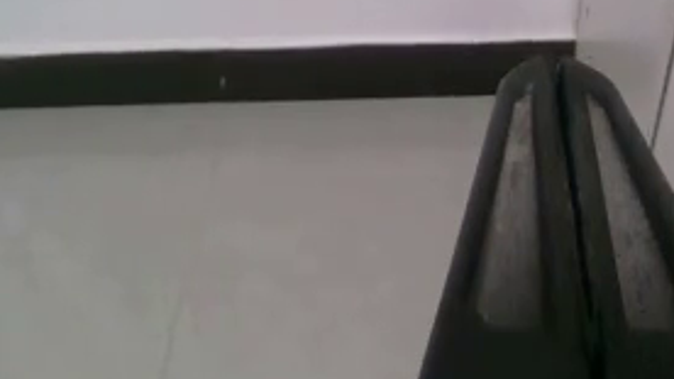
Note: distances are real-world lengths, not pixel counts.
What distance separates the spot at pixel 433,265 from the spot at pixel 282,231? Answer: 15.7 centimetres.
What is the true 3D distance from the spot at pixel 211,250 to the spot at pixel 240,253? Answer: 2.9 centimetres.
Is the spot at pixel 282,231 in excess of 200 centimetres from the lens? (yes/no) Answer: No.
